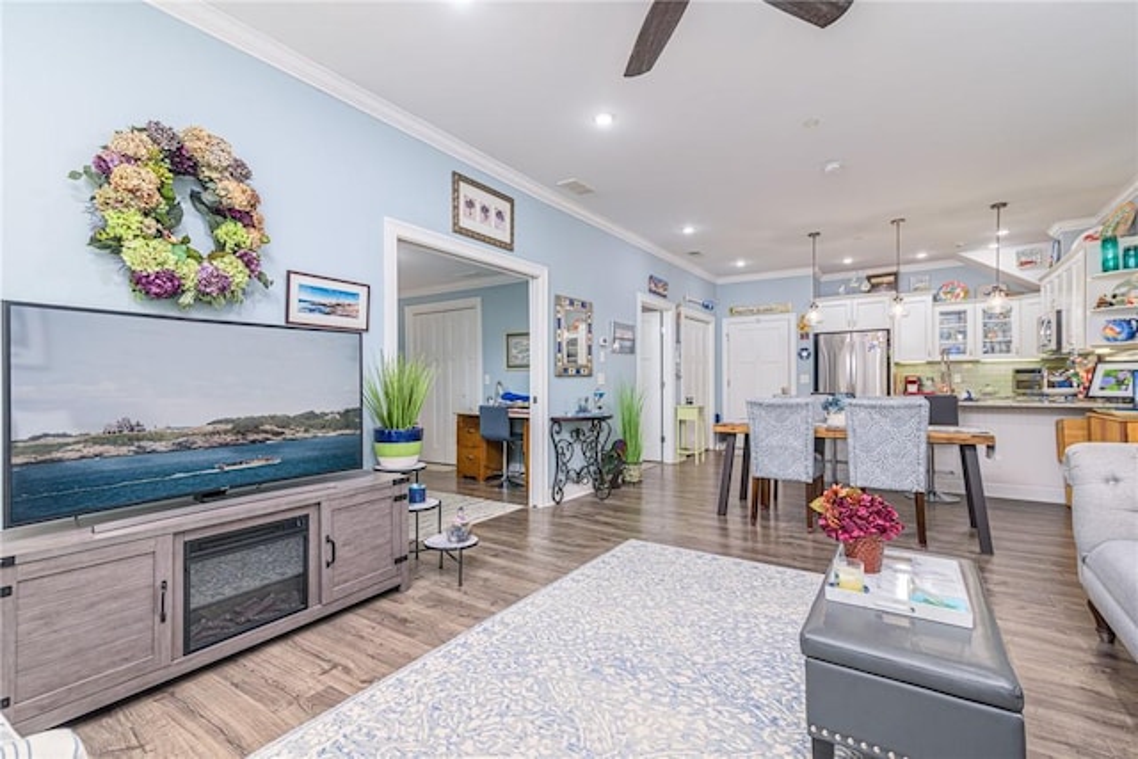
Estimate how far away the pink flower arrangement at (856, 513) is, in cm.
176.2
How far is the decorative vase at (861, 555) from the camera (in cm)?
178.7
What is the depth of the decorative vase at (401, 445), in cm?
288.3
